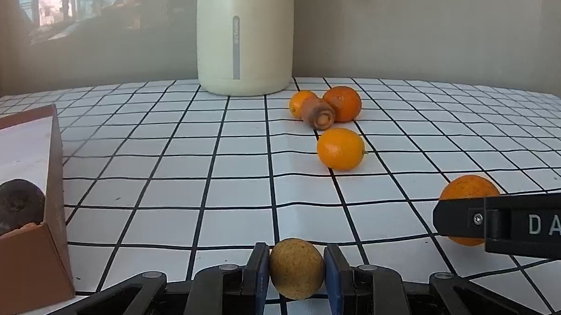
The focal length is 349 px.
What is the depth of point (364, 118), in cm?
38.7
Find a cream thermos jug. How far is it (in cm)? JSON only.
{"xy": [246, 1], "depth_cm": 38.7}
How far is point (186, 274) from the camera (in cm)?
17.0
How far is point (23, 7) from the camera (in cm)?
45.0
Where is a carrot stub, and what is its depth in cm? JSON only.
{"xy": [321, 114], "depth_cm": 33.8}
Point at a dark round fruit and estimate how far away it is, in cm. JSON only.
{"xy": [16, 205], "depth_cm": 16.2}
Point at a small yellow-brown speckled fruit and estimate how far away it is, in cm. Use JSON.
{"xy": [296, 269], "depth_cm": 13.4}
